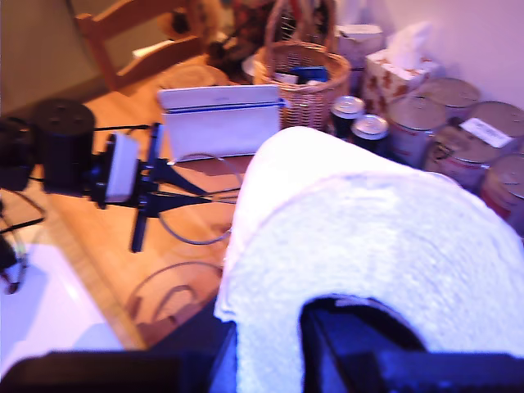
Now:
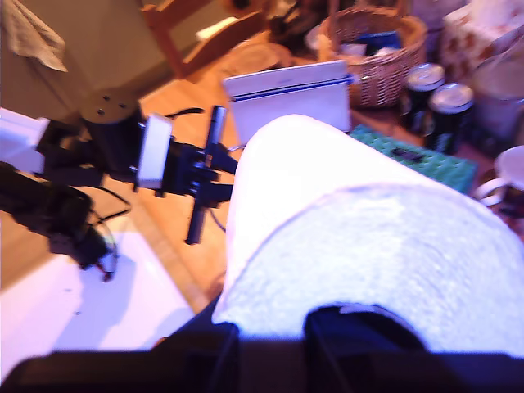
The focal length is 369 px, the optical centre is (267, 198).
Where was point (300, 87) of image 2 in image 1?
[235, 106]
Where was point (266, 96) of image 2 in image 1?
[201, 111]
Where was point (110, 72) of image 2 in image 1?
[34, 82]
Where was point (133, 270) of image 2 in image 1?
[44, 282]
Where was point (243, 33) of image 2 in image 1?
[180, 55]
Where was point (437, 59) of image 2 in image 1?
[359, 94]
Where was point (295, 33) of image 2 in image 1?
[233, 59]
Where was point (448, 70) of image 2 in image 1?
[367, 104]
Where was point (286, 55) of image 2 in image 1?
[223, 78]
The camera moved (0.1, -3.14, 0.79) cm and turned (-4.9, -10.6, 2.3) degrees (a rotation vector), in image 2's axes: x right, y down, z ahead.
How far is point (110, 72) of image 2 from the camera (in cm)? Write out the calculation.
Match in image 1: (34, 82)
Lens distortion: small
Corrected for the turn = (34, 82) rotated by (4.9, 10.6, -2.3) degrees = (111, 67)
Disparity in y = 67 − 72 = -5 px, too small to triangulate
Estimated depth ≈ 187.5 cm
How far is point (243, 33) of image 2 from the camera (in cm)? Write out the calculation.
Match in image 1: (180, 55)
Lens distortion: small
Corrected for the turn = (180, 55) rotated by (4.9, 10.6, -2.3) degrees = (242, 24)
Disparity in y = 24 − 33 = -9 px, too small to triangulate
Estimated depth ≈ 102.6 cm
